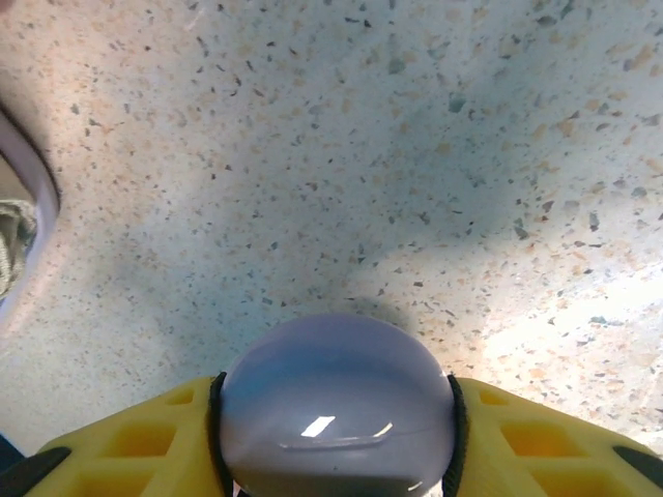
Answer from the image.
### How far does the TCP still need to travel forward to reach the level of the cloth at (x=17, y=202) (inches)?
3 inches

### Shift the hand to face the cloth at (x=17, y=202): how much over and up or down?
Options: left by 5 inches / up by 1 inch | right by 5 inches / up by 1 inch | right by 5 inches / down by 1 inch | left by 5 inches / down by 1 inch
left by 5 inches / up by 1 inch

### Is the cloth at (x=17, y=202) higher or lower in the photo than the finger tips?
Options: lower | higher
higher

